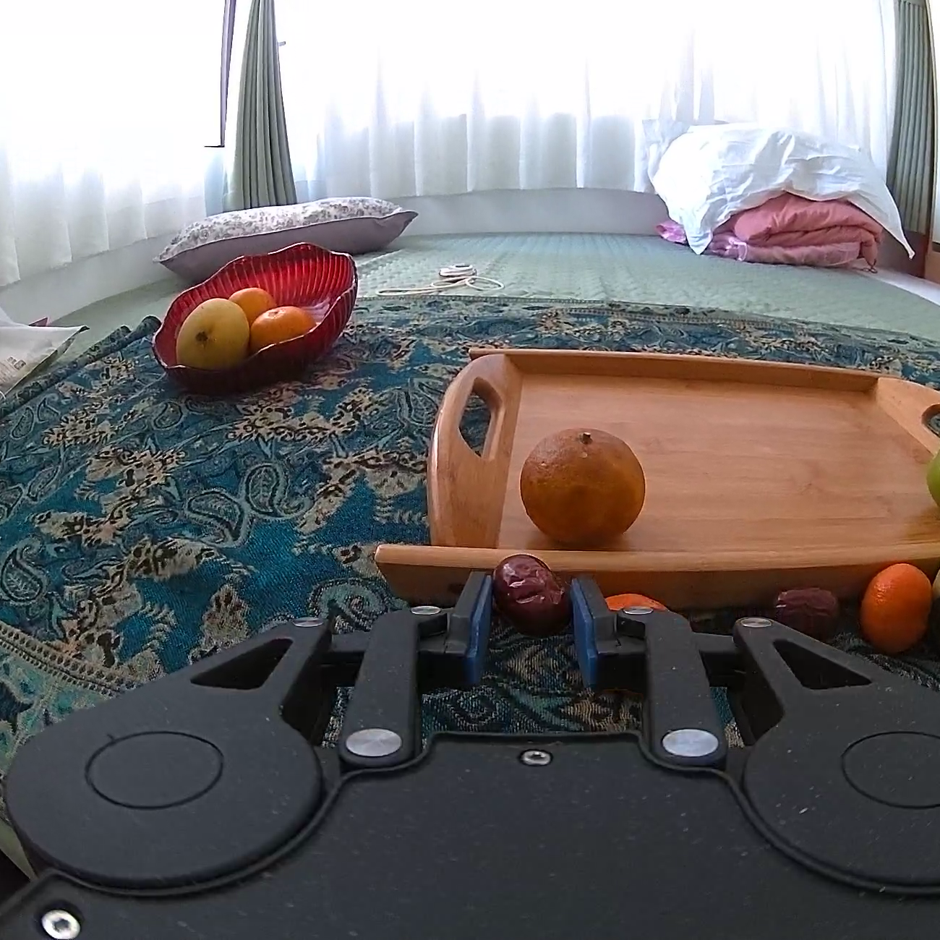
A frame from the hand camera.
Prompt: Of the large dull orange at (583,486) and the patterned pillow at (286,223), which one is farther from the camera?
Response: The patterned pillow.

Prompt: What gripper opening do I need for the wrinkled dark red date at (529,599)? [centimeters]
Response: 2 centimeters.

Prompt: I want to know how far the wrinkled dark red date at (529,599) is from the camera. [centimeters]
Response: 14 centimeters.

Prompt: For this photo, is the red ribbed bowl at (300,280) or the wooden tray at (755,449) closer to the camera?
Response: The wooden tray.

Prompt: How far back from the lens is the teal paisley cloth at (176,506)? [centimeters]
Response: 27 centimeters.

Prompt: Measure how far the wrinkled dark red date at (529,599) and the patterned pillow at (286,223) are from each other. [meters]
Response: 1.35 meters.

